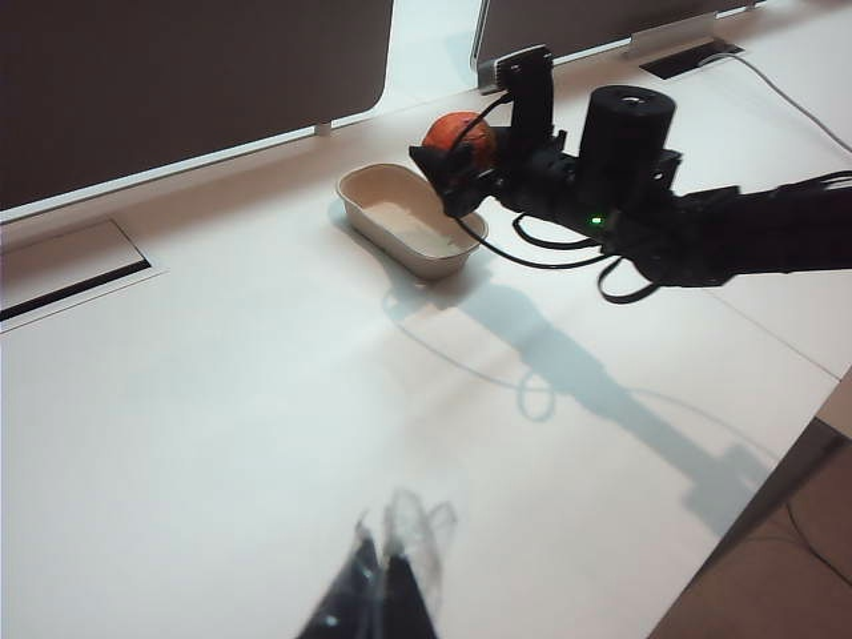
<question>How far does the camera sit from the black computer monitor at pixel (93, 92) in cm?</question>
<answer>about 60.2 cm</answer>
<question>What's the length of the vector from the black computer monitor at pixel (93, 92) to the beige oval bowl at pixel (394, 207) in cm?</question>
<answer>about 34.1 cm</answer>
